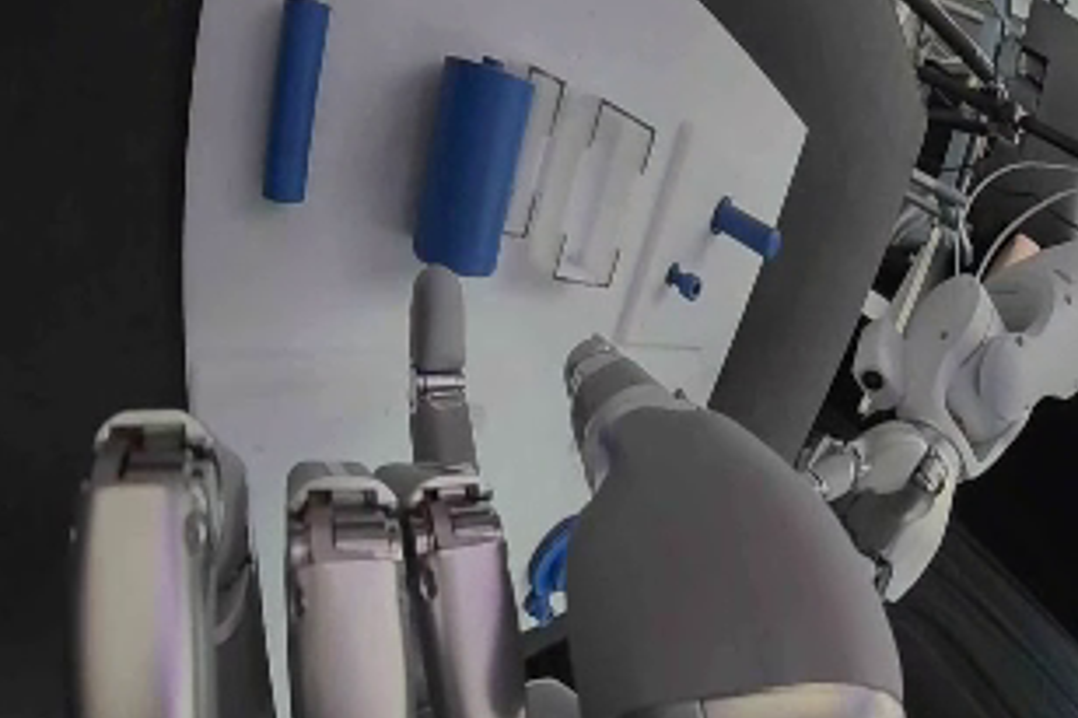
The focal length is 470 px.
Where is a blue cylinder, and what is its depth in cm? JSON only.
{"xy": [477, 127], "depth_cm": 14.4}
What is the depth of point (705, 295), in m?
0.312
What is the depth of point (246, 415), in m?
0.154
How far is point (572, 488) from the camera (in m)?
0.320
